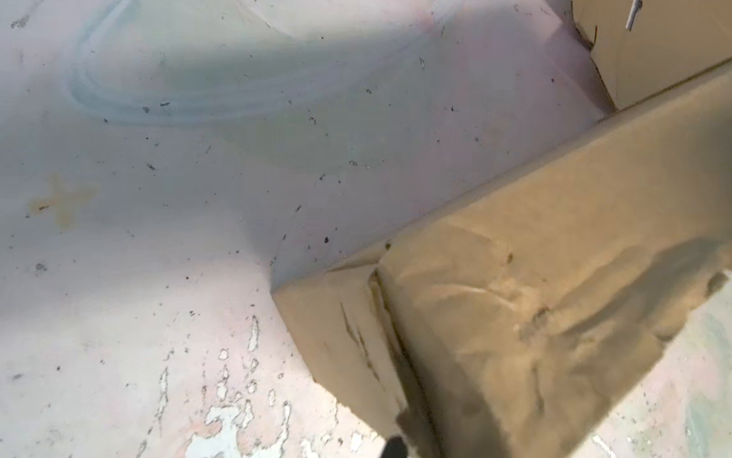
**Compute the depth of pixel [602, 165] in camera coordinates. Give it in cm. Just the number.**
11.7

**In this picture, how far from the camera is the large flat cardboard sheet located at [696, 2] (cm)? Just the number.**
40.7

**Is it pixel [729, 347] or pixel [209, 122] that's farther from the camera?**
pixel [729, 347]

**I want to know how far pixel [30, 141] is from the camera. Give it in cm. Just the number.**
23.2

